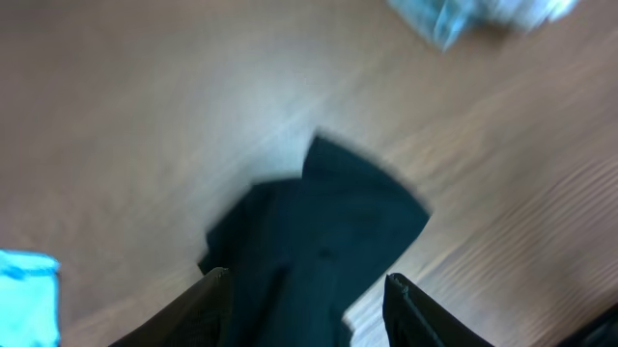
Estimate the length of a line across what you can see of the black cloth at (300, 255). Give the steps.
True span ≈ 20.9 cm
Opposite edges: (231, 210), (359, 294)
Apparent span = √((359 - 231)² + (294 - 210)²) = 153 px
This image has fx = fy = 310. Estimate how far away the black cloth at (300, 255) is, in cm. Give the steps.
Depth = focal length · true span / apparent span = 310 · 20.9 / 153 = 42.3 cm
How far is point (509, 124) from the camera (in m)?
0.483
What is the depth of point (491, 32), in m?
0.493
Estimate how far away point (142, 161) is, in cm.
41.2
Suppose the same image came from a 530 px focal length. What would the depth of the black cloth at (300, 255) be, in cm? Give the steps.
Depth = focal length · true span / apparent span = 530 · 20.9 / 153 = 72.4 cm
